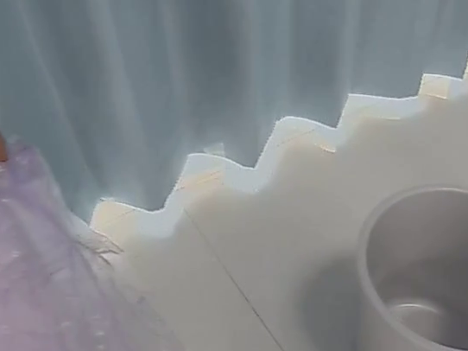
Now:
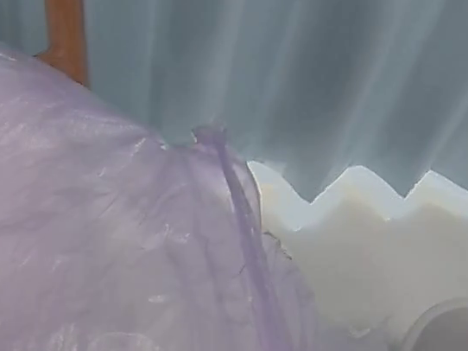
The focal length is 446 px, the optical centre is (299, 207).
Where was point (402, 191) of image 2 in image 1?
[332, 121]
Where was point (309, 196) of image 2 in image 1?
[252, 162]
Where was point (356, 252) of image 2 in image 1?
[314, 191]
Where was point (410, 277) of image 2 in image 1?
[370, 192]
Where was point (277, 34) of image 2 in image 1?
[158, 38]
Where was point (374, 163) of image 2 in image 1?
[297, 108]
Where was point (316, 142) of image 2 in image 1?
[237, 112]
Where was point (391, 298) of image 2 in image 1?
[360, 217]
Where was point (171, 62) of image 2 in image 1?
[80, 103]
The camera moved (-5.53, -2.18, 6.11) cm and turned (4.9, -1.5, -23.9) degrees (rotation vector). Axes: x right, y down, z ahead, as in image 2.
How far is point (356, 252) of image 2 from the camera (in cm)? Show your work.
Match in image 1: (314, 191)
Lens distortion: small
Corrected for the turn = (314, 191) rotated by (-4.9, 1.5, 23.9) degrees = (323, 238)
Disparity in x = 323 - 356 = -33 px
Pixels from centre = 323 - 299 = 24 px
Depth = (focal length · move right - pixels from centre · move ahead) / disparity = (446 · (-5.53) - 24 · 6.11) / (-33) = (-2466.38 - 146.64) / (-33) = -2613.02 / (-33) = 79.2 cm
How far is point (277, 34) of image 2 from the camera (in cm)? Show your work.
Match in image 1: (158, 38)
Lens distortion: too large to triangulate
Estimated depth ≈ 60.2 cm
